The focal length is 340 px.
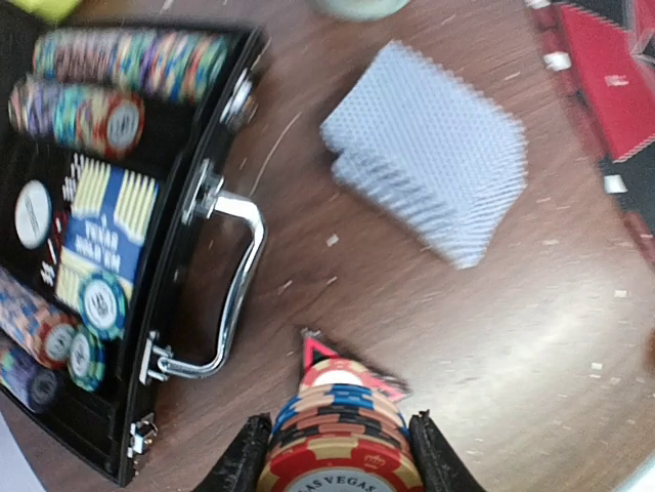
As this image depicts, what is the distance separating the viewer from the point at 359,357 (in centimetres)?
18.5

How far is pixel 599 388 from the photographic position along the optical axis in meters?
0.175

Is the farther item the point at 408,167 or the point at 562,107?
the point at 562,107

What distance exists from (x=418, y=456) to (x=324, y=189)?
0.483 feet

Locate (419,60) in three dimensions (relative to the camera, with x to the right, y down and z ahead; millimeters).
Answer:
(43, -102, 158)

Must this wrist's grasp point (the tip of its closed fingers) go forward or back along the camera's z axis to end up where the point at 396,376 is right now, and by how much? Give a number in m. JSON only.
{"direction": "forward", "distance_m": 0.090}

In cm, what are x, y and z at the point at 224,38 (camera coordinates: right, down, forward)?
(-6.3, -12.1, 15.9)

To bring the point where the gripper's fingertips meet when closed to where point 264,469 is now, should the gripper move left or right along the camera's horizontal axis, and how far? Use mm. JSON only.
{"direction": "left", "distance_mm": 17}

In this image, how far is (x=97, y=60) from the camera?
0.518 ft

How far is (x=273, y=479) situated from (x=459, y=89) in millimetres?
179

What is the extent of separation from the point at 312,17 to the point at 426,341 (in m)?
0.218

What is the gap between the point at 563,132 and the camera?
7.18 inches

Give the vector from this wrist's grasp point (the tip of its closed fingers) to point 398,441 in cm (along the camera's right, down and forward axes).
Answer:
(1.3, -0.9, -2.2)

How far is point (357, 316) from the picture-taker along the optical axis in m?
0.186

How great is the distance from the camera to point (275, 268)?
18.9cm

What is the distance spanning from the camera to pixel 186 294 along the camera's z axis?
0.192 metres

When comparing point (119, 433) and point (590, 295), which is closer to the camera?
point (119, 433)

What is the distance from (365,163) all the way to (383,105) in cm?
3.3

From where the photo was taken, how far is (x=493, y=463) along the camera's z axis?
0.583ft

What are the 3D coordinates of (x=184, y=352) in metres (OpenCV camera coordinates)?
(-0.093, 0.058, 0.191)

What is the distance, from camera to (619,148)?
177mm

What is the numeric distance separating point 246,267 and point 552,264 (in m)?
0.179

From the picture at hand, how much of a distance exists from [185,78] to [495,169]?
17.0 cm

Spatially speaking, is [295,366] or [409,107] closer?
[409,107]

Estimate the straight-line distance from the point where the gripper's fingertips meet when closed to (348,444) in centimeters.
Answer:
3.0
